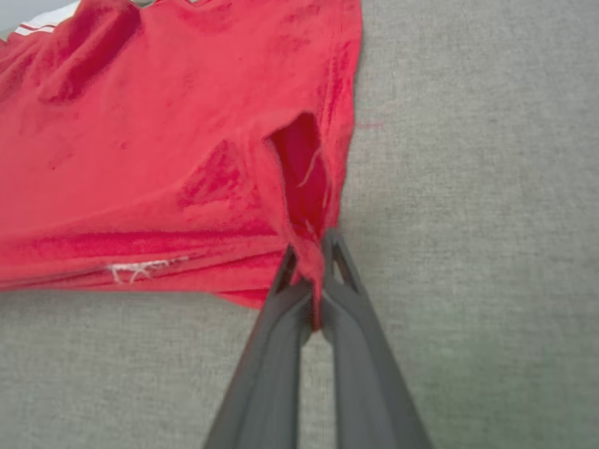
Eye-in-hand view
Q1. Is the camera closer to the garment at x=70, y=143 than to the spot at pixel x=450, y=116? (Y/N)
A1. N

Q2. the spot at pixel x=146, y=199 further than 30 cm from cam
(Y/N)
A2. N

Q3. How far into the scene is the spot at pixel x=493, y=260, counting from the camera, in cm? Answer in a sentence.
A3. In camera coordinates, the spot at pixel x=493, y=260 has a depth of 13.4 cm.

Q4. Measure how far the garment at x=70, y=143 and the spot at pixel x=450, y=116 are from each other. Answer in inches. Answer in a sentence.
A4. The direct distance between the garment at x=70, y=143 and the spot at pixel x=450, y=116 works out to 9.2 in.

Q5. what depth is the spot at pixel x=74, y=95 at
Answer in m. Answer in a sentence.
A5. The spot at pixel x=74, y=95 appears at a camera distance of 0.257 m.

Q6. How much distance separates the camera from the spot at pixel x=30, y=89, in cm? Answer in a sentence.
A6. The spot at pixel x=30, y=89 is at a depth of 27.1 cm.

